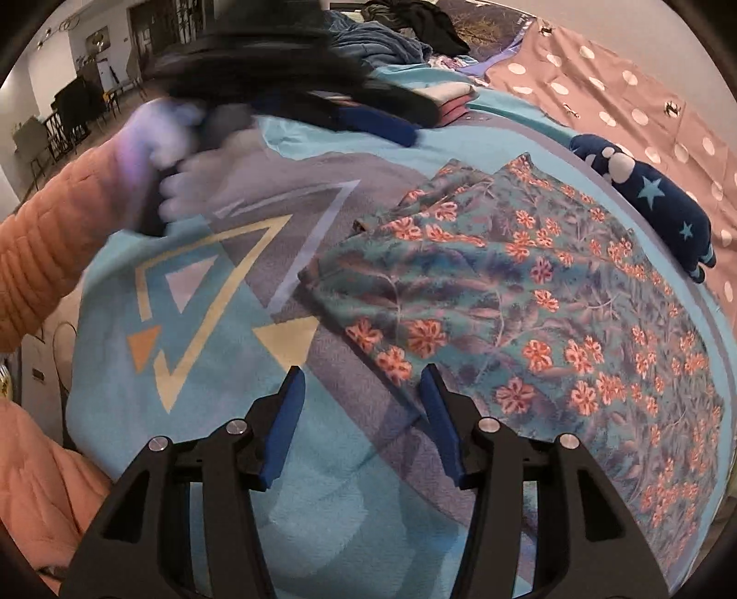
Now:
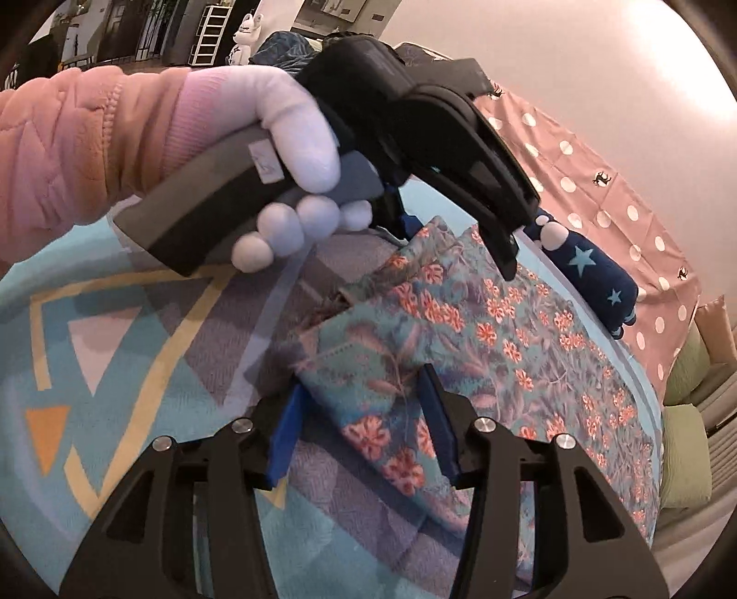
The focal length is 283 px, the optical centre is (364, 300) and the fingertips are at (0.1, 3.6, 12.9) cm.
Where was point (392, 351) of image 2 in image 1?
[384, 271]
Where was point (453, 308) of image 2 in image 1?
[472, 237]
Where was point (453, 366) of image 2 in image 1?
[451, 281]
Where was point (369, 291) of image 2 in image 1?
[383, 220]
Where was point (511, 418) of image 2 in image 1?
[516, 329]
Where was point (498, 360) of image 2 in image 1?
[514, 279]
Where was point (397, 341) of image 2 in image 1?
[388, 263]
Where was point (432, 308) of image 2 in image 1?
[443, 237]
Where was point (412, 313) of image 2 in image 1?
[411, 239]
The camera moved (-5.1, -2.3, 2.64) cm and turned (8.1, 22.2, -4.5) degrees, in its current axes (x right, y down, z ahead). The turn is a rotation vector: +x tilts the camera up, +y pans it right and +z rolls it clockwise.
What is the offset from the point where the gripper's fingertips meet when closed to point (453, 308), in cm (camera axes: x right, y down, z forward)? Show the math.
Same point in image 1: (472, 237)
Lens distortion: small
Without the rotation = (472, 237) rotated by (-8.1, -22.2, 4.5) degrees = (359, 285)
Parallax in x = 359 - 453 = -94 px
Pixels from centre = 359 - 364 = -5 px
Depth = (focal length · move right - pixels from centre · move ahead) / parallax = (283 · (-5.1) - (-5) · 2.64) / (-94) = (-1443.3 - (-13.2)) / (-94) = -1430.1 / (-94) = 15.2 cm
Right of the camera ≈ 5.0 cm
Down from the camera ≈ 0.5 cm
From the fingertips = (right, down, depth) - fingertips = (5.0, 0.5, 15.2) - (0.1, 3.6, 12.9) = (4.9, -3.1, 2.3) cm
Between the fingers? no
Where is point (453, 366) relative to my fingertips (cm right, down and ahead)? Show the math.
Same point in image 1: (451, 281)
Lens distortion: small
Without the rotation = (451, 281) rotated by (-8.1, -22.2, 4.5) degrees = (338, 324)
Parallax in x = 338 - 453 = -115 px
Pixels from centre = 338 - 364 = -26 px
Depth = (focal length · move right - pixels from centre · move ahead) / parallax = (283 · (-5.1) - (-26) · 2.64) / (-115) = (-1443.3 - (-68.64)) / (-115) = -1374.66 / (-115) = 12.0 cm
Right of the camera ≈ 4.0 cm
Down from the camera ≈ 2.9 cm
From the fingertips = (right, down, depth) - fingertips = (4.0, 2.9, 12.0) - (0.1, 3.6, 12.9) = (3.9, -0.7, -0.9) cm
Between the fingers? maybe
